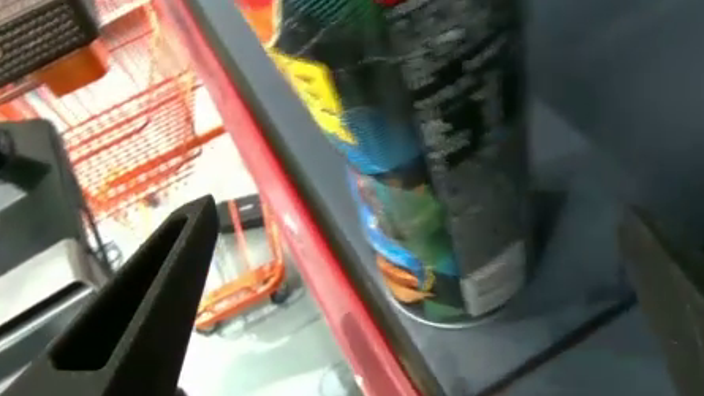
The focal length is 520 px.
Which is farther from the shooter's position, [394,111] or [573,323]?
[573,323]

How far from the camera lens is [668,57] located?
0.891ft

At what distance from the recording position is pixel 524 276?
20.8 cm

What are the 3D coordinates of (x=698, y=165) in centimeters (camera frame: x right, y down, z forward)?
(15.9, -1.5, 22.7)

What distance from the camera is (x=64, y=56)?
699 millimetres

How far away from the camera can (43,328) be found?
40.5 cm

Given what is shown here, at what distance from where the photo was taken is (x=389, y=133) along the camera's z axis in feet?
0.443

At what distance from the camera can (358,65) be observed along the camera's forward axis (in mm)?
118

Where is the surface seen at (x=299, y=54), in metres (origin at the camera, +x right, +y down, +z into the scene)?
(-0.011, -0.032, 0.119)

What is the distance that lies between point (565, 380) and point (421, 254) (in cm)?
7.7

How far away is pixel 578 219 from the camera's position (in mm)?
227

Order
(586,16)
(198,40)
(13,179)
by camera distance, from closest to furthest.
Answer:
(586,16)
(198,40)
(13,179)

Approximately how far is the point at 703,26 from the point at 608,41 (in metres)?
0.049

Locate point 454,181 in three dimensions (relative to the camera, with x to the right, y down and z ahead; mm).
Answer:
(30, -5, 150)

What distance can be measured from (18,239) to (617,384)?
468mm

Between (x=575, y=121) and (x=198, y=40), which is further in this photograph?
(x=198, y=40)

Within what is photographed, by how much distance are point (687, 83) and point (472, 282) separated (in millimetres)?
170

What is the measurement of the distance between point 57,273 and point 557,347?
382 mm

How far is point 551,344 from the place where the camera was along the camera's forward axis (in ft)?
0.651

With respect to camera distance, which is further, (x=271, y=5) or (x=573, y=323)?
(x=573, y=323)

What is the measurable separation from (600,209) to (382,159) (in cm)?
13.4

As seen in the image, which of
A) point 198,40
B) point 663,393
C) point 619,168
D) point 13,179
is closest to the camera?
point 663,393

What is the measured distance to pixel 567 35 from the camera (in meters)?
0.306
